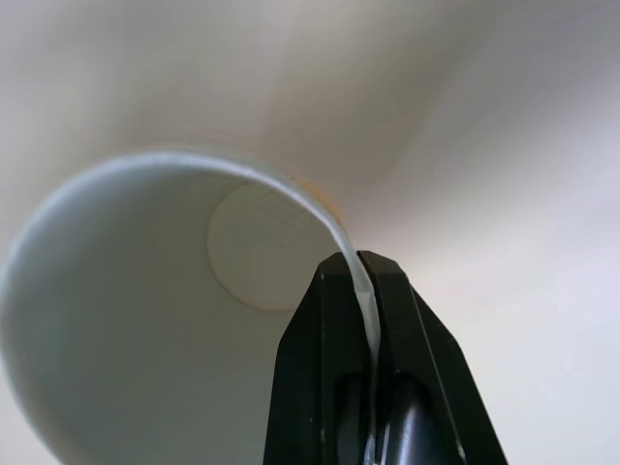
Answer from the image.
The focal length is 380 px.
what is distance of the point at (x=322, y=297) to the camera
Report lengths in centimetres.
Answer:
6.9 cm.
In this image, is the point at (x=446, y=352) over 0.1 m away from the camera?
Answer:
No.
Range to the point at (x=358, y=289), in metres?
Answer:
0.070 m.
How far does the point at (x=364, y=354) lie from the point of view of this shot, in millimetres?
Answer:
61 mm.
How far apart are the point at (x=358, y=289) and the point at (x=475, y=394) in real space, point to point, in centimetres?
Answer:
2.5 cm.
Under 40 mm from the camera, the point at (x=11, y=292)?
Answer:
No.
